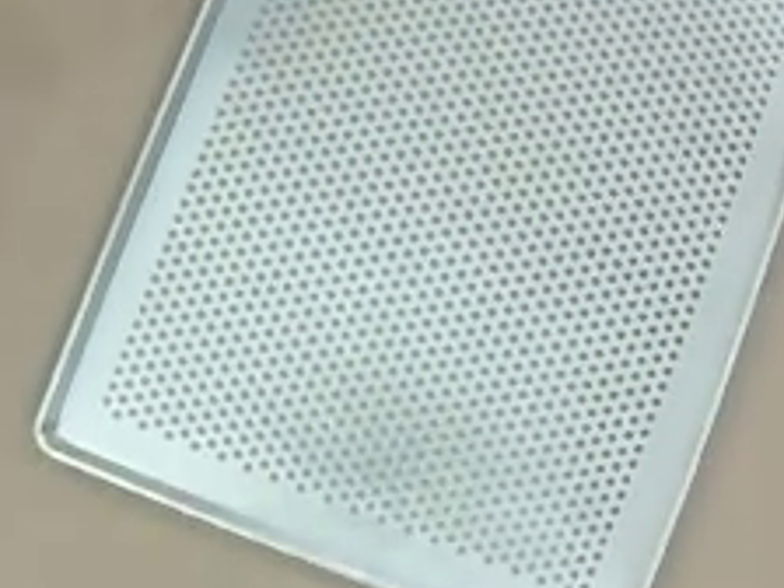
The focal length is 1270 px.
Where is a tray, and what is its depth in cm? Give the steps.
Location: (421, 288)
Edges: (176, 75), (751, 306)
Size in the image = sqrt((751 - 176)^2 + (306 - 75)^2) = 620 px
True size: about 30.9 cm
Distance from the camera = focal length * true size / size in the image = 1270 * 30.9 / 620 = 63.3 cm
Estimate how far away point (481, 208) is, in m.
0.619
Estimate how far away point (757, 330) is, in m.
0.613
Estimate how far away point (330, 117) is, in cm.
62.3
